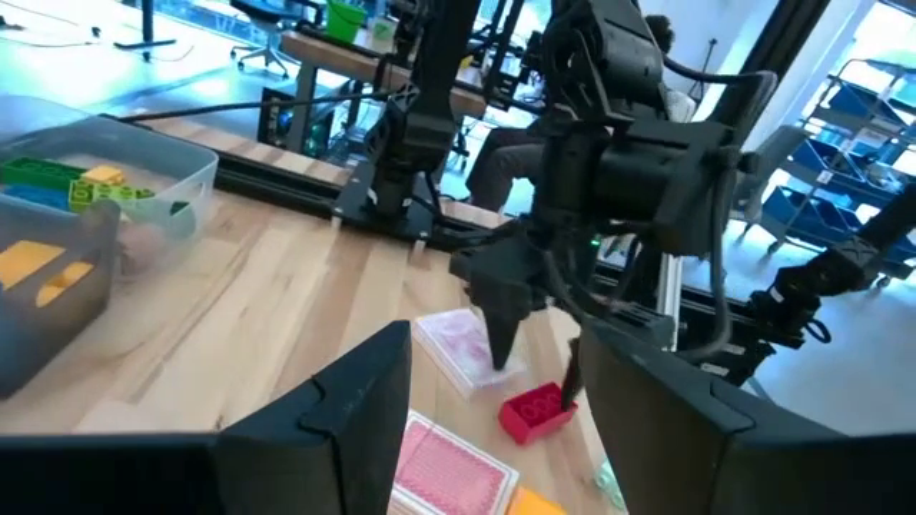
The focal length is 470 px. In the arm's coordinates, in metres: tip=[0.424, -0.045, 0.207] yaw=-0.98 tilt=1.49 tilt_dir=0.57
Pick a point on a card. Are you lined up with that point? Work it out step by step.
Card: at (461, 344)
Where the gripper would land if lowered straight down: below the picture
Gap right in the picture ≈ 0.048 m
Gap up in the picture ≈ 0.281 m
Picture right, in the arm's axes = (cos(yaw), sin(yaw)) = (cos(-0.98), sin(-0.98)) = (0.557, -0.830)
Picture up, in the arm's axes = (-sin(yaw), cos(yaw)) = (0.830, 0.557)
Move = gap right * picture right + gap up * picture up = 0.048 * (0.557, -0.830) + 0.281 * (0.830, 0.557) = (0.260, 0.117) m
Target = tip + move = (0.424, -0.045) + (0.260, 0.117) = (0.684, 0.072) m
Length of the move = sqrt(0.260^2 + 0.117^2) = 0.285 m
Lined up (within 0.02 m)? 0.285 >= 0.02, so no
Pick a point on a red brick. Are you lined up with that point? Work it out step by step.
Red brick: at (537, 412)
Where the gripper would land if lowered straight down: below the picture
Gap right in the picture ≈ 0.109 m
Gap up in the picture ≈ 0.198 m
Picture right, in the arm's axes = (cos(yaw), sin(yaw)) = (cos(-0.98), sin(-0.98)) = (0.557, -0.830)
Picture up, in the arm's axes = (-sin(yaw), cos(yaw)) = (0.830, 0.557)
Move = gap right * picture right + gap up * picture up = 0.109 * (0.557, -0.830) + 0.198 * (0.830, 0.557) = (0.225, 0.020) m
Target = tip + move = (0.424, -0.045) + (0.225, 0.020) = (0.649, -0.025) m
Length of the move = sqrt(0.225^2 + 0.020^2) = 0.226 m
Lined up (within 0.02 m)? 0.226 >= 0.02, so no
